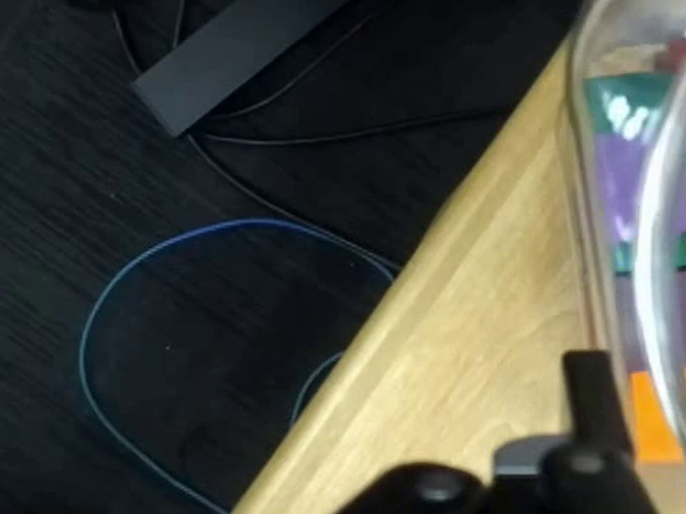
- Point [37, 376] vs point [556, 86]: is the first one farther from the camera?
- Yes
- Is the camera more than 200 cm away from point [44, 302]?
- No
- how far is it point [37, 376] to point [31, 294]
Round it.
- 9 cm
